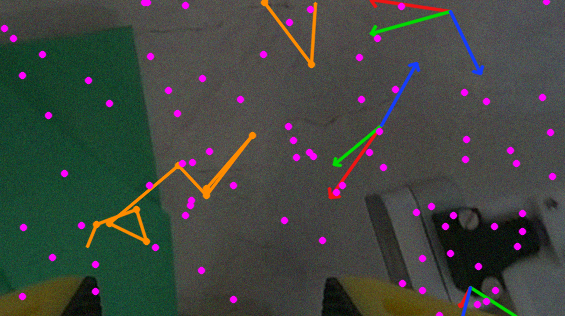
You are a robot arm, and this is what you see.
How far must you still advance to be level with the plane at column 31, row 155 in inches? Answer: The plane at column 31, row 155 is 2.7 in ahead.
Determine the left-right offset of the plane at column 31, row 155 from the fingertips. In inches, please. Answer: Just about 1.9 in left.
